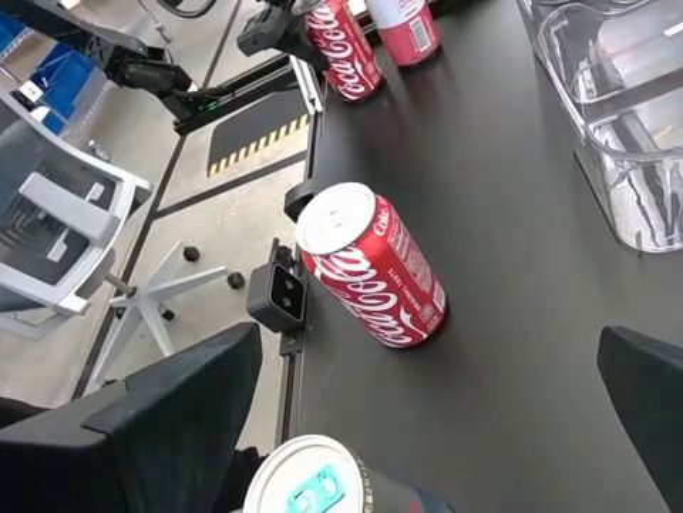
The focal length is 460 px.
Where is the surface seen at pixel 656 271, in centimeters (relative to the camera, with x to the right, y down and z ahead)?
(21.0, 1.0, 28.6)

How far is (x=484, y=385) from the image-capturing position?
30.5cm

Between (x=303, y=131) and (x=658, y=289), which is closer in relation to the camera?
(x=658, y=289)

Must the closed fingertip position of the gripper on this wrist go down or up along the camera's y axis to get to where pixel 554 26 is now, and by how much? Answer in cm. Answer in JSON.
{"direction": "up", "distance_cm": 19.0}

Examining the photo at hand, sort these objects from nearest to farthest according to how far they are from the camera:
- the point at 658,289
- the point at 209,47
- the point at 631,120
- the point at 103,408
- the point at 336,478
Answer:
1. the point at 103,408
2. the point at 336,478
3. the point at 658,289
4. the point at 631,120
5. the point at 209,47

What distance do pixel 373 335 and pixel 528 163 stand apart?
0.207 m

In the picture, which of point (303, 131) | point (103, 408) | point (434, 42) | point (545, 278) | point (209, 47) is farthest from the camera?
point (209, 47)

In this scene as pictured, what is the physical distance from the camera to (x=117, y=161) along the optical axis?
11.502 feet

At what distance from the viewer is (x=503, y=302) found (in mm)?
332

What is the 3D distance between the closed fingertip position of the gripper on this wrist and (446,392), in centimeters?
22.8

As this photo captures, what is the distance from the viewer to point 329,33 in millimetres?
527

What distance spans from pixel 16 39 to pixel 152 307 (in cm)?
308.8

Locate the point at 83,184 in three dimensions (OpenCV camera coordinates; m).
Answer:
(-0.848, -0.238, 1.612)

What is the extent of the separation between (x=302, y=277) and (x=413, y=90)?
27.0cm

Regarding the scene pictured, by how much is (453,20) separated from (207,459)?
2.126 feet

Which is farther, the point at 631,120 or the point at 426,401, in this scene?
the point at 631,120

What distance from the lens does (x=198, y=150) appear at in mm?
2946

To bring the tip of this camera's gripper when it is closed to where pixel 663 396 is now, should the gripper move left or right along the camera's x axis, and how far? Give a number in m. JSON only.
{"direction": "right", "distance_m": 0.038}

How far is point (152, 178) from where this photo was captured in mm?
3034

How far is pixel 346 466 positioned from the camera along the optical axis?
0.181 metres

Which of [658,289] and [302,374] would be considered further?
[302,374]

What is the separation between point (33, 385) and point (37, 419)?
274.4cm

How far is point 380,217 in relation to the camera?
275 millimetres

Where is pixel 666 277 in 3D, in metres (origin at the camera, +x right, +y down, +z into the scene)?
(0.213, 0.013, 0.281)

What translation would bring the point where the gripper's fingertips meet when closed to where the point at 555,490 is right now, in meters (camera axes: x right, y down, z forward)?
(0.100, 0.114, 0.142)

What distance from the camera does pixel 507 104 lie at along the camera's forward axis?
0.453 metres

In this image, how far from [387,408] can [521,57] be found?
0.395 meters
